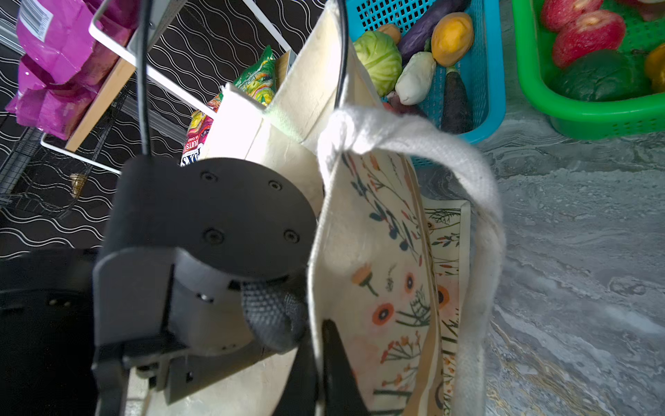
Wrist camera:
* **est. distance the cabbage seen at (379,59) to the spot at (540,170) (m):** 0.26
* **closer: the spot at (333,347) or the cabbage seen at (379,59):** spot at (333,347)
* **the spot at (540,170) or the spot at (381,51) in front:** spot at (540,170)
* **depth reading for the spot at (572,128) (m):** 0.25
